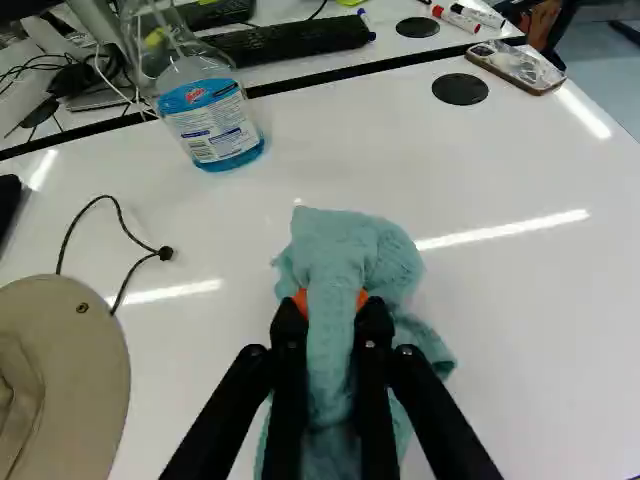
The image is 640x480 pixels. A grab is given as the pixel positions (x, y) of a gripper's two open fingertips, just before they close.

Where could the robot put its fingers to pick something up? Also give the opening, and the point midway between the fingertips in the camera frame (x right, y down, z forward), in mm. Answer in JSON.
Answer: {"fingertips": [[124, 239], [144, 223]], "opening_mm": 31, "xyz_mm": [-253, -23, 309]}

